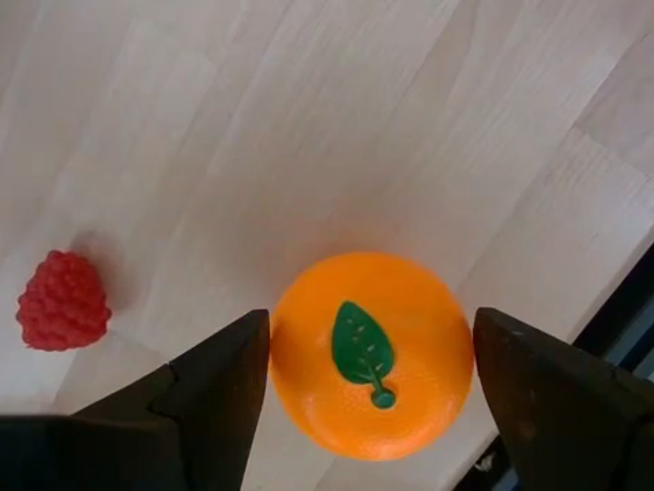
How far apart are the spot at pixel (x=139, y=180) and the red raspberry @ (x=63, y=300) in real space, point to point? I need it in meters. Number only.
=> 0.037
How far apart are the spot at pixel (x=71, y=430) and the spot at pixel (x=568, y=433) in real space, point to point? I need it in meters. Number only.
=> 0.063
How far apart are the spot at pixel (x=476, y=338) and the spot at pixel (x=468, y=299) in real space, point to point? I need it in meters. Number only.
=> 0.045
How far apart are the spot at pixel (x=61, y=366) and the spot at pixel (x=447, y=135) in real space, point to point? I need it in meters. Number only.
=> 0.126
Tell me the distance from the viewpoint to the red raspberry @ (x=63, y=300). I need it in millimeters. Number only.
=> 113
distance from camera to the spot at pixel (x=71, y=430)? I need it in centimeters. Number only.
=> 3.5
